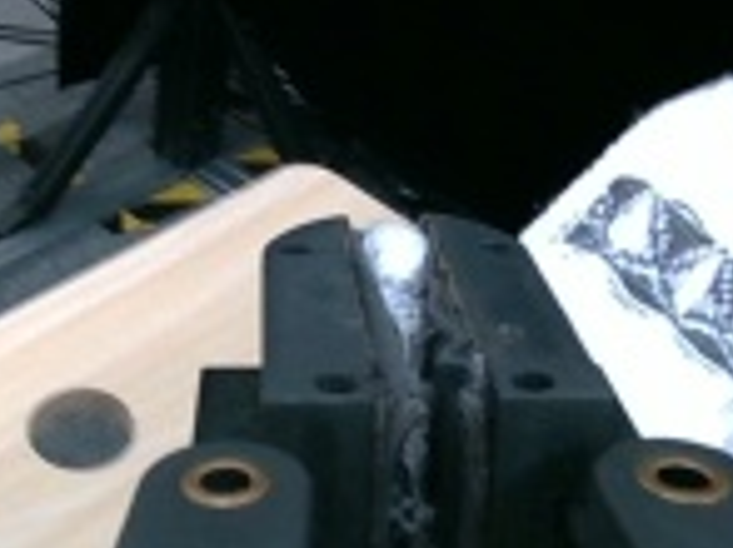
Measured from the camera, the spot at pixel [381, 127] sits behind the spot at pixel [675, 351] by 137 centimetres.
The estimated distance from the spot at pixel [157, 276] to the cloth at [690, 251] is 50 centimetres.
The distance between the lens and the spot at pixel [112, 336] is 55 centimetres.
A straight line from the spot at pixel [112, 336] to the spot at pixel [167, 341] would be 3 centimetres long.
